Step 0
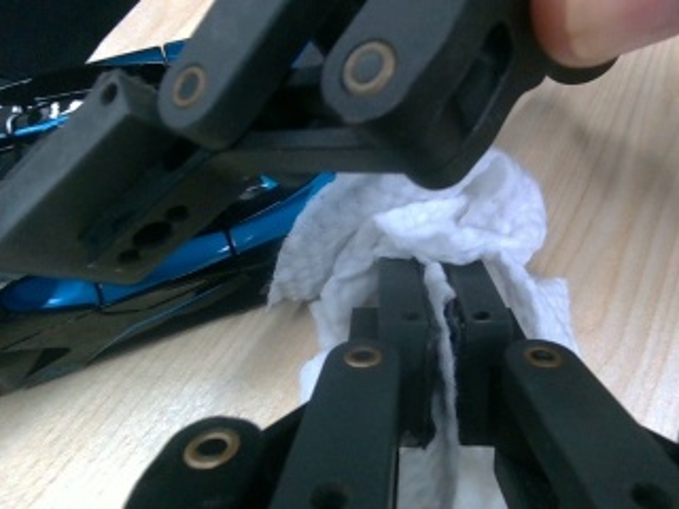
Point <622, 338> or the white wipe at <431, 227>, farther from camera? Point <622, 338> is the farther one.
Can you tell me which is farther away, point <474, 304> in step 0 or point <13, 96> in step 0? Point <13, 96> in step 0 is further away.
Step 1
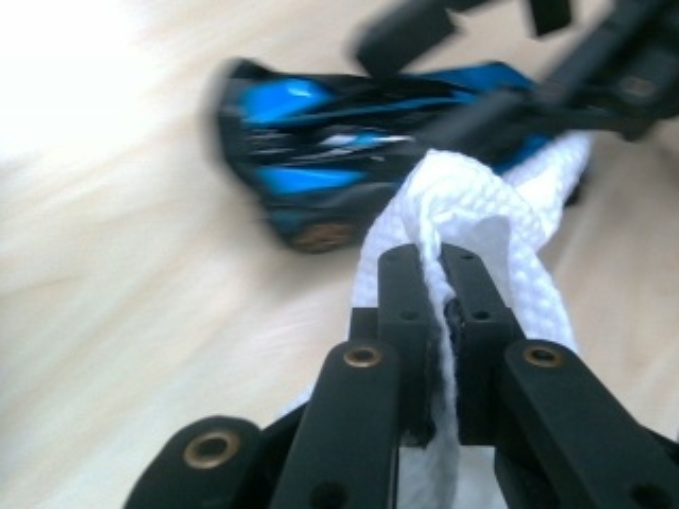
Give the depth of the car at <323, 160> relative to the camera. Close to 16 centimeters.
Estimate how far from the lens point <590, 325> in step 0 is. It's roughly 12 centimeters from the lens.
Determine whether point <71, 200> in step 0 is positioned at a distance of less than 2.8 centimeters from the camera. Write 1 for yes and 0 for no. 0
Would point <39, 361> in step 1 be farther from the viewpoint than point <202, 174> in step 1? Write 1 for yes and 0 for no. 0
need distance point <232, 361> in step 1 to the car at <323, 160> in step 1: Around 7 centimeters, point to point.
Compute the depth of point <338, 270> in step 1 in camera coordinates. Somewhere near 17 centimeters.
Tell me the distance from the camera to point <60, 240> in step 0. The depth is 7 centimeters.
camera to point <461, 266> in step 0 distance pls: Roughly 8 centimeters.
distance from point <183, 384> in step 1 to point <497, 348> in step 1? ~11 centimeters
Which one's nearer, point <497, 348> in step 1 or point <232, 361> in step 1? Point <497, 348> in step 1, it seems.
